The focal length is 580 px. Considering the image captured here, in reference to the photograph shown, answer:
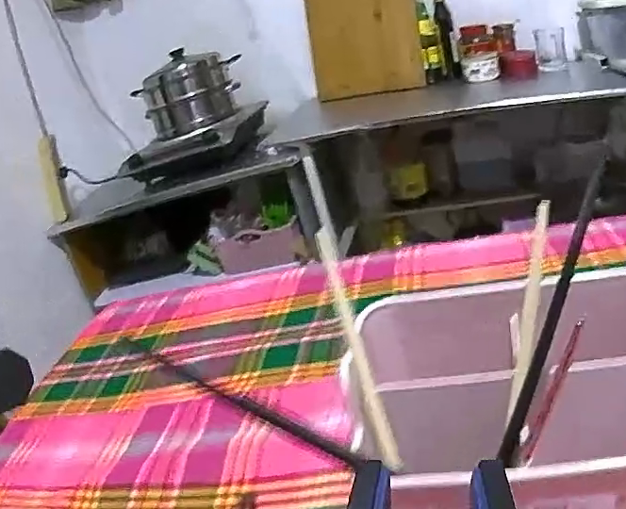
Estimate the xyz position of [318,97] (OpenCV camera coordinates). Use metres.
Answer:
(0.004, -0.464, 1.683)

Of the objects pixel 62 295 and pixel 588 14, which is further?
pixel 62 295

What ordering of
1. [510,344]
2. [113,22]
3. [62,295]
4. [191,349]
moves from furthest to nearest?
[113,22] > [62,295] > [191,349] > [510,344]

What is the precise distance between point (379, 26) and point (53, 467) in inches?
54.62

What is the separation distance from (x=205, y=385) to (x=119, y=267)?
1252mm

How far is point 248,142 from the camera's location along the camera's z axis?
1.517m

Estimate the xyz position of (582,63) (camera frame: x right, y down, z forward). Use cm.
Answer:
(70.4, -54.6, 140.8)

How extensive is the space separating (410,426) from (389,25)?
1.450 m

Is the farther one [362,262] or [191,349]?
[362,262]

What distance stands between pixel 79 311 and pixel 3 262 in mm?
306

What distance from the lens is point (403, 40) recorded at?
4.960ft

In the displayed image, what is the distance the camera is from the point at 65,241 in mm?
1529

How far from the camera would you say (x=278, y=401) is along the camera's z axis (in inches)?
18.60

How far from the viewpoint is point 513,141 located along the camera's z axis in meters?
1.522

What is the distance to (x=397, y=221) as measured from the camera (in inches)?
66.76

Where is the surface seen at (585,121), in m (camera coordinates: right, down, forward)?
(0.734, -0.391, 1.455)

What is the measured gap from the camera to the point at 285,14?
162.7 centimetres

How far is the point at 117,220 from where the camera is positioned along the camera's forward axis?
5.447 feet

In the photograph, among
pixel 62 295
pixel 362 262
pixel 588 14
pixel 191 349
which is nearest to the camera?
pixel 191 349

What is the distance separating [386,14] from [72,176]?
0.990m

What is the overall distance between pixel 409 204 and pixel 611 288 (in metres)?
1.393

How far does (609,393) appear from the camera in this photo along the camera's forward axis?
0.745ft

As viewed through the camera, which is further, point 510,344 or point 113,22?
point 113,22
